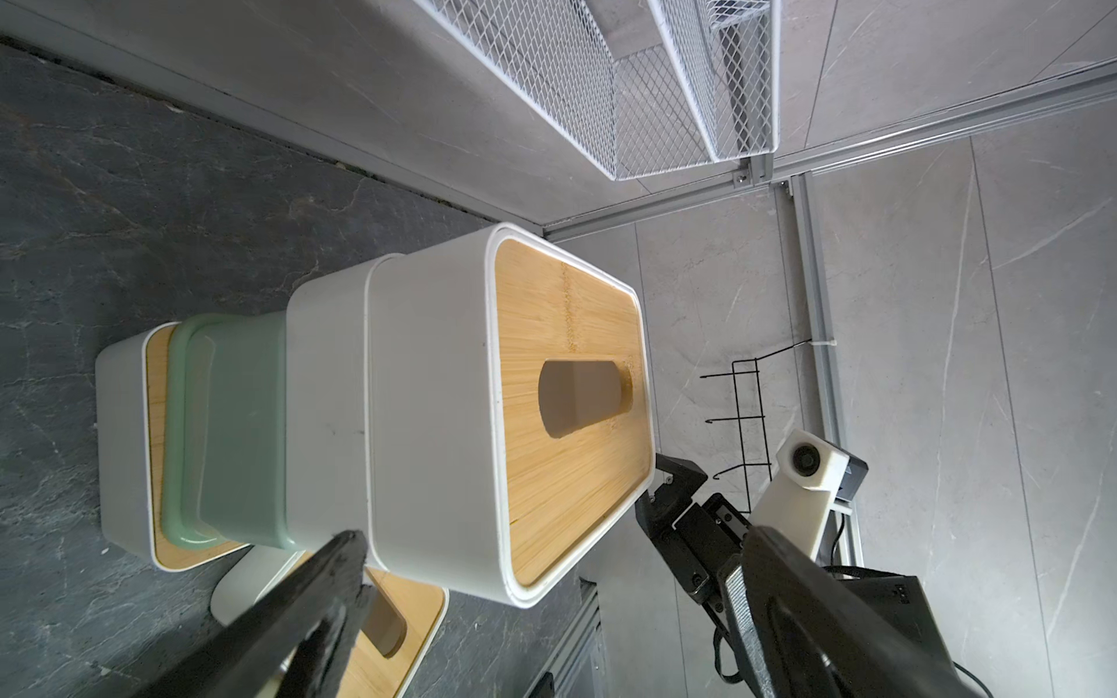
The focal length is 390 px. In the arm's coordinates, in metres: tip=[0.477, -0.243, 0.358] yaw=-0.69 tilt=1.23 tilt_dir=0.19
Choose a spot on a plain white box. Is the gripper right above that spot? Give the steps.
Plain white box: at (325, 412)
Spot straight below the gripper: (161, 518)
Offset right in the picture: about 0.000 m
Offset up in the picture: about 0.042 m
Picture right, in the arm's axes = (cos(yaw), sin(yaw)) = (cos(-0.69), sin(-0.69)) = (0.771, -0.637)
Picture up, in the arm's axes = (-sin(yaw), cos(yaw)) = (0.637, 0.771)
Move = offset right * picture right + offset up * picture up = 0.000 * (0.771, -0.637) + 0.042 * (0.637, 0.771) = (0.027, 0.032) m
Target = tip + move = (0.477, -0.243) + (0.027, 0.032) = (0.504, -0.211) m
Distance to move = sqrt(0.027^2 + 0.032^2) = 0.042 m
Lined up (within 0.02 m)? 0.042 >= 0.02, so no
